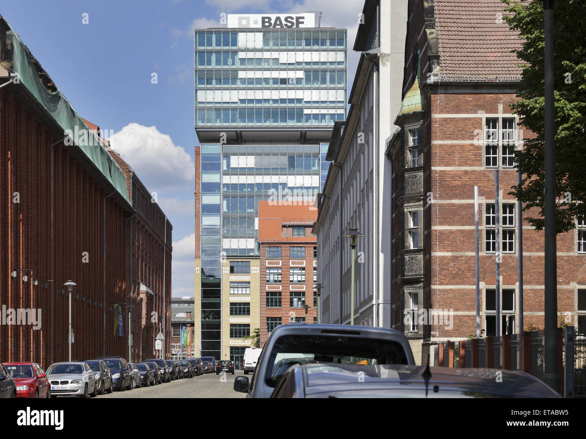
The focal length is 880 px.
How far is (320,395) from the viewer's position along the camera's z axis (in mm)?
3922

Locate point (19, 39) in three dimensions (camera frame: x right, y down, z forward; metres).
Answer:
(-14.27, -9.37, 45.97)

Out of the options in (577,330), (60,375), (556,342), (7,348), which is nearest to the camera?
(556,342)

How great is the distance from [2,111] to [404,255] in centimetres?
2160

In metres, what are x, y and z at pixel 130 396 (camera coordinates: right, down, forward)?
(-6.49, 7.08, 35.19)

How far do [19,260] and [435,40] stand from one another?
81.8ft

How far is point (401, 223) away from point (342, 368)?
3517cm

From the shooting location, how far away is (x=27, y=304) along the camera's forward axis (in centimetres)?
4837

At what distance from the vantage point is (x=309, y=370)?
4574mm

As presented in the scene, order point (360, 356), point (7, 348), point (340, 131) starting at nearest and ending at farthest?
point (360, 356) → point (7, 348) → point (340, 131)

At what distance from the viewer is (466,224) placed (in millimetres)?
35408

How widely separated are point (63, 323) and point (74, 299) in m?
5.00

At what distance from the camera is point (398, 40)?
47314 mm

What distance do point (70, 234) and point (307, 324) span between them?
55520 mm

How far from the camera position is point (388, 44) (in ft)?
155

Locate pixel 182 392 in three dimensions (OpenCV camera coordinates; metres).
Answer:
(-5.05, 7.89, 40.22)

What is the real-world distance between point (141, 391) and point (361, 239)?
742 inches

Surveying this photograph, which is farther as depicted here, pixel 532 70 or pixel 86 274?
pixel 86 274

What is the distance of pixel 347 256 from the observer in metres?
64.6

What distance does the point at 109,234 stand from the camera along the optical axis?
260 feet

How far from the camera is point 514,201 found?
35783mm

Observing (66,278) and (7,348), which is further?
(66,278)

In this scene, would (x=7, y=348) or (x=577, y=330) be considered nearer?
(x=577, y=330)
